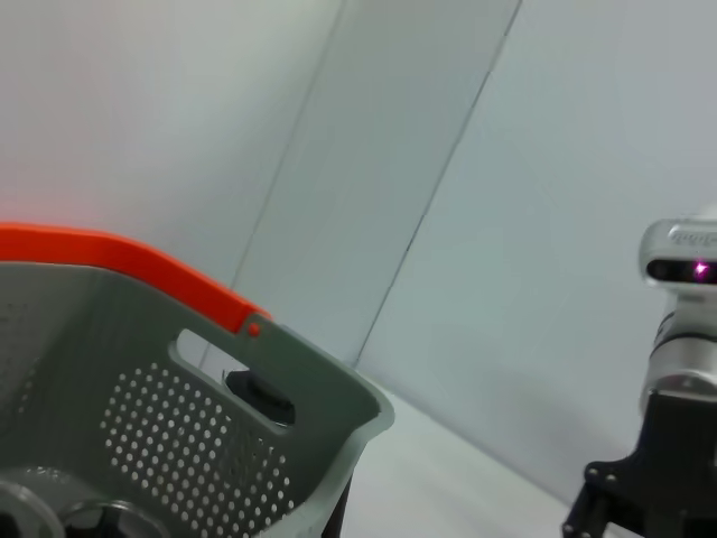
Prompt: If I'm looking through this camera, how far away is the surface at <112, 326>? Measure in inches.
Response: 19.7 in

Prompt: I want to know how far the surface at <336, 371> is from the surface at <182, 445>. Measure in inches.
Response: 5.4 in

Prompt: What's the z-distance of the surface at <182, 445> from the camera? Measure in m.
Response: 0.489 m

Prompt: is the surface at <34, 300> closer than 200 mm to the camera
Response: no

